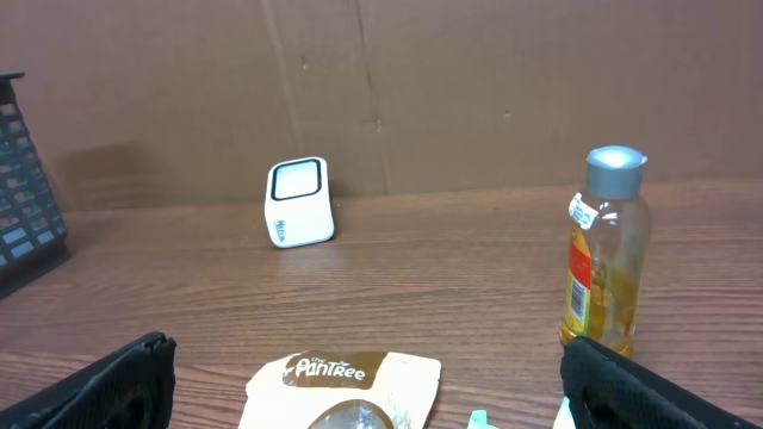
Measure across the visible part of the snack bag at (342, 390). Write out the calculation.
Actual size ≈ 14.5 cm
Edges: (246, 390), (436, 390)
Apparent size = 436 - 246 = 190 px
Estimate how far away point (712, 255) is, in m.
0.38
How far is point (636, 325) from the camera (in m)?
0.32
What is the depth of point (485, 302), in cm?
37.7
